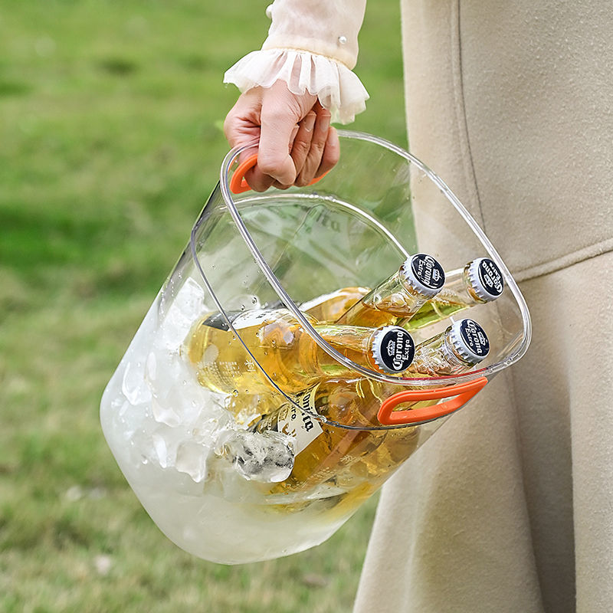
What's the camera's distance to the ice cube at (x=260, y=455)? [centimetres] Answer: around 75.7 centimetres
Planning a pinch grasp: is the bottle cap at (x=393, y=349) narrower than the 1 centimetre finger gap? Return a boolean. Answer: false
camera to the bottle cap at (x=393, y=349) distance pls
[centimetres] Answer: around 72.0 centimetres
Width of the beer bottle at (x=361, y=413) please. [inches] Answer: around 2.5 inches
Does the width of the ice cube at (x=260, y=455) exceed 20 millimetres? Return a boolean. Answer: true
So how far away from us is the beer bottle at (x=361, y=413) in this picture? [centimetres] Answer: around 76.3 centimetres
